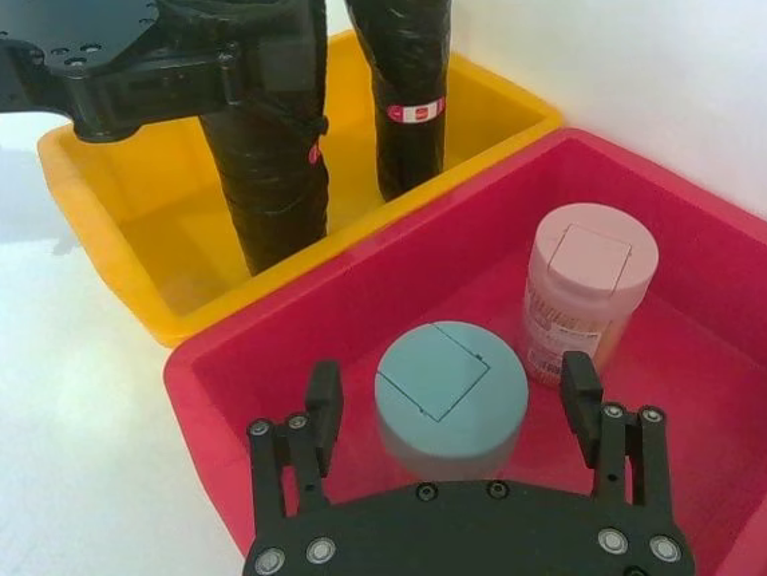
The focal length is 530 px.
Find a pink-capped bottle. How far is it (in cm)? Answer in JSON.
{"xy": [588, 281], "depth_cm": 19.8}
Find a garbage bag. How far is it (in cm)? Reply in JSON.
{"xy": [273, 186], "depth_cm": 22.6}
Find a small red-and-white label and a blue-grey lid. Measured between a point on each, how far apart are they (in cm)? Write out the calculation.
Small red-and-white label: pixel (414, 111), depth ≈ 28.6 cm
Blue-grey lid: pixel (447, 425), depth ≈ 15.5 cm
Gap in the image plane ≈ 12.8 cm
Depth gap = 28.6 - 15.5 = 13.1 cm
Distance = √(gap in the image plane² + depth gap²) = √(12.8² + 13.1²) = 18.3 cm
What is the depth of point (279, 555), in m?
0.098
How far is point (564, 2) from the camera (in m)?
0.278
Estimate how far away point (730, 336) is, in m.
0.264
